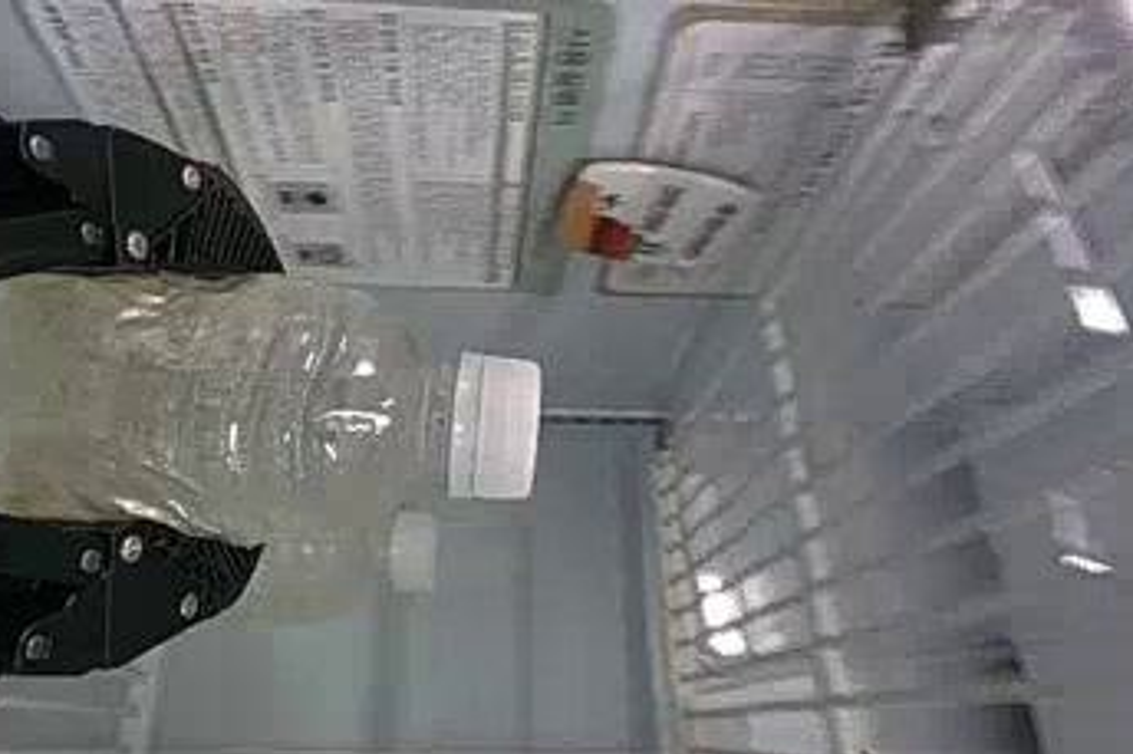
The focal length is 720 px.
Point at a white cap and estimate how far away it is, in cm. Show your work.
Position in the image: (495, 436)
Edges: (452, 423), (537, 431)
Span in pixels = √((537 − 452)² + (431 − 423)²) = 85 px
Physical span ≈ 1.8 cm
Depth = focal length × physical span ÷ span in pixels = 720 × 1.8 ÷ 85 = 15.2 cm
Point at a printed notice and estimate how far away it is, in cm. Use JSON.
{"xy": [360, 103], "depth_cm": 21.9}
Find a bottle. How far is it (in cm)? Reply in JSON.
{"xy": [228, 409], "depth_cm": 13.2}
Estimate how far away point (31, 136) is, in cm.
11.1
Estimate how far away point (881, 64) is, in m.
0.20
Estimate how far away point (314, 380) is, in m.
0.14
